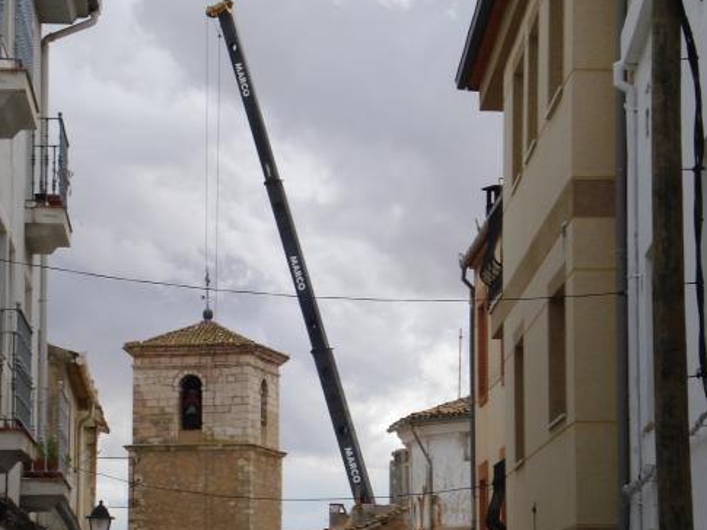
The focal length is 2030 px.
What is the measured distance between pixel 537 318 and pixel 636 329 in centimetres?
341

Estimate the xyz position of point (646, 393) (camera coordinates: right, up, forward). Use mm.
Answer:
(2175, -959, 15187)

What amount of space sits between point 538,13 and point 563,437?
4.43 metres

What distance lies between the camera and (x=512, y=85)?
72.2 ft

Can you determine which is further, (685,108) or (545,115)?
(545,115)

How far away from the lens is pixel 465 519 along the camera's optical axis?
40.7 metres

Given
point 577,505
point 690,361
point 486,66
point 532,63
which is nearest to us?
point 690,361

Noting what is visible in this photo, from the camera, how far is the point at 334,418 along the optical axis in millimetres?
52276

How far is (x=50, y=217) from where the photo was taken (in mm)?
23093

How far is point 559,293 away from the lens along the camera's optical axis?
18.0m

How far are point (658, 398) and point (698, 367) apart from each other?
3.79 metres

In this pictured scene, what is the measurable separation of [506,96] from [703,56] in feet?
31.0

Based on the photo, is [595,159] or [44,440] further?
[44,440]

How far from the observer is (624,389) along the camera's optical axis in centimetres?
1572

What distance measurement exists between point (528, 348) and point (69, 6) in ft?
25.2

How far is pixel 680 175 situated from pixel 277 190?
4373 centimetres

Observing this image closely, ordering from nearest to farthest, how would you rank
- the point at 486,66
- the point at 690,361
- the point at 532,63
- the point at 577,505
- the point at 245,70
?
the point at 690,361 → the point at 577,505 → the point at 532,63 → the point at 486,66 → the point at 245,70

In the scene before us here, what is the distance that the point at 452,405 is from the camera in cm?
4199

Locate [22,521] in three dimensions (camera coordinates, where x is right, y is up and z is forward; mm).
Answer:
(-3669, -2853, 22379)

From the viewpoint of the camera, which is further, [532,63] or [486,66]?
[486,66]

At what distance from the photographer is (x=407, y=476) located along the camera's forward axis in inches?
1756

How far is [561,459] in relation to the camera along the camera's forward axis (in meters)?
17.4

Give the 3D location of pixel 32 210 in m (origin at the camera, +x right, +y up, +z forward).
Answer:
(-3.64, 0.62, 22.99)
